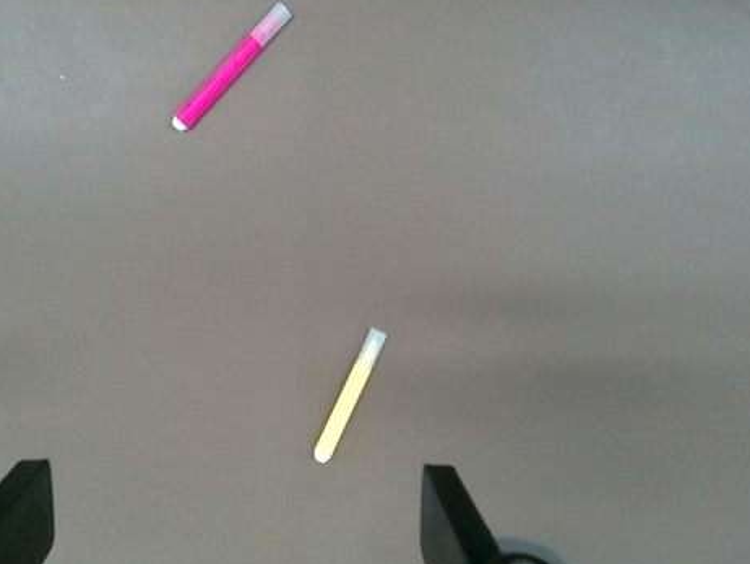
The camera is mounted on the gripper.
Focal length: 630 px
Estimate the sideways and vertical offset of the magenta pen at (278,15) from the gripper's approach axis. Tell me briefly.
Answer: It's 0.4 in right and 8.3 in up.
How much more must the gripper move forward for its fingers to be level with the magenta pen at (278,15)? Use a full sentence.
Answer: The approach depth from the fingertips to the magenta pen at (278,15) is about 15.1 in.
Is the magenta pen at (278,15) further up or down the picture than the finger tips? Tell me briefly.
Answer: In the picture, the magenta pen at (278,15) appears further up.
